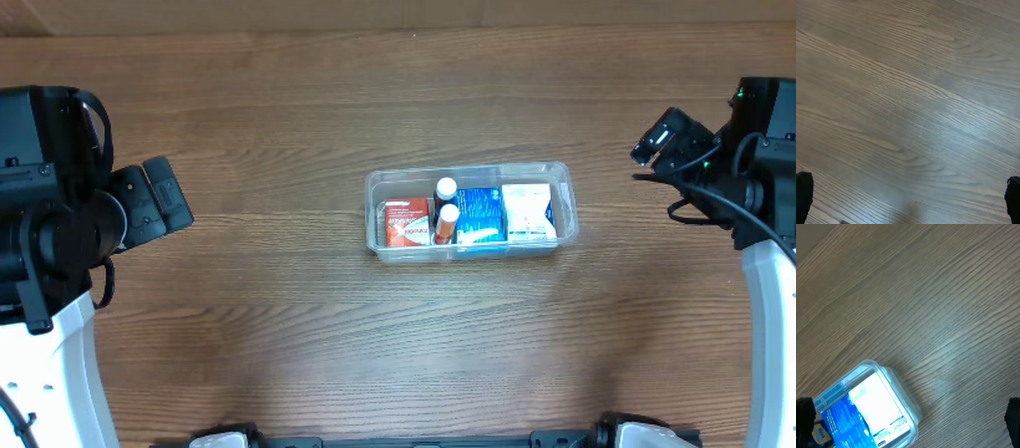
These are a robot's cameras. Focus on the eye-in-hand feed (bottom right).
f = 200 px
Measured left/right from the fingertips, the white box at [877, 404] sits 0.052m left.
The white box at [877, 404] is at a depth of 0.338m.
